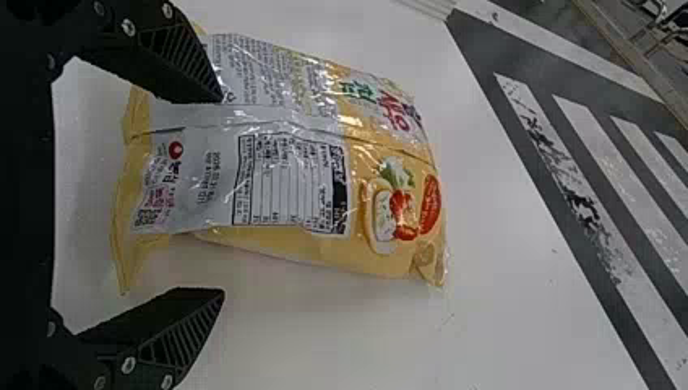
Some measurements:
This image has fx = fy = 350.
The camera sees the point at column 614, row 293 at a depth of 1.787 metres.
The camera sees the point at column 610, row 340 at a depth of 0.349 metres.
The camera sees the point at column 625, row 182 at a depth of 2.673 metres.
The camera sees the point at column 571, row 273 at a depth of 0.381 metres.
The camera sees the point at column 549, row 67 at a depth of 3.389 metres.
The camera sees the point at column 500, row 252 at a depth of 0.346 metres.
